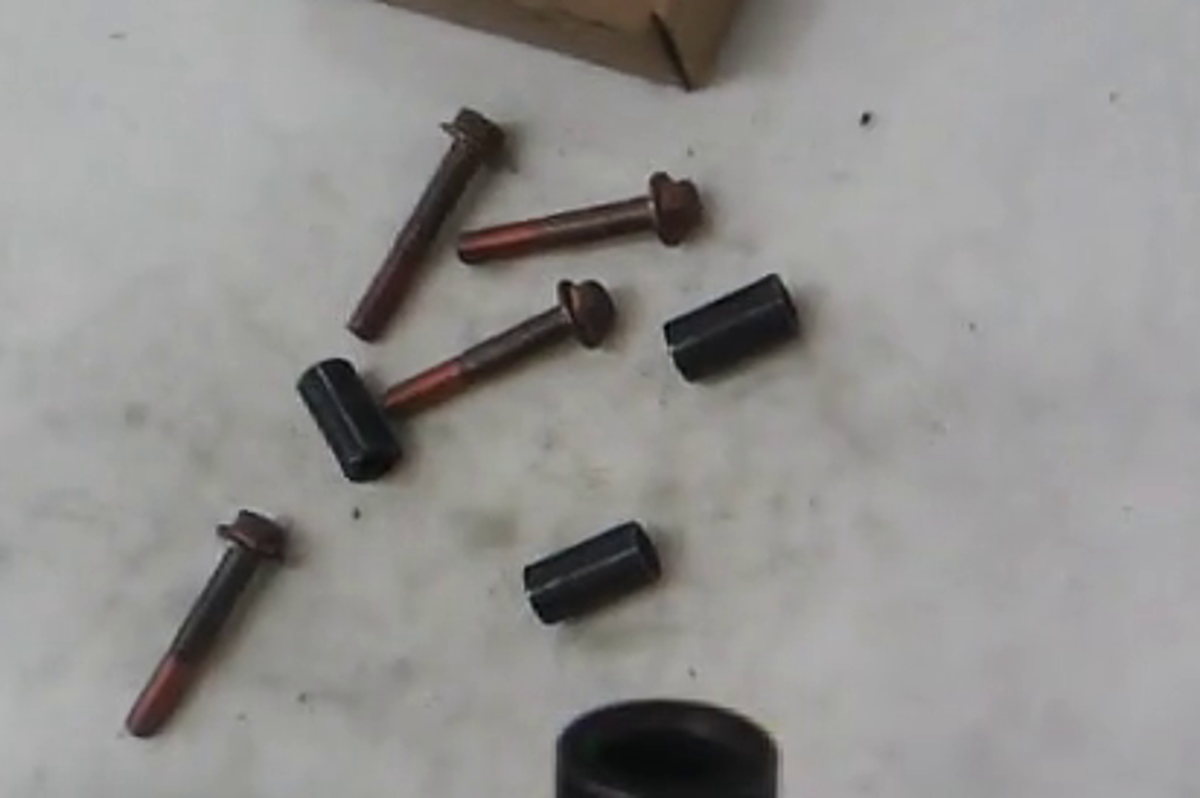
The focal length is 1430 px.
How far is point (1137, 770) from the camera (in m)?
0.343
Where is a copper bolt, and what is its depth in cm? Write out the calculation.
Position in the image: (476, 149)
Edge pixels: (350, 328), (488, 119)
Apparent size = √((488 − 350)² + (328 − 119)²) = 250 px
True size ≈ 7.3 cm
Depth = focal length × true size / apparent size = 1430 × 7.3 / 250 = 41.8 cm
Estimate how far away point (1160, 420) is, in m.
0.355
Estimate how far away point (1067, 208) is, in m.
0.371
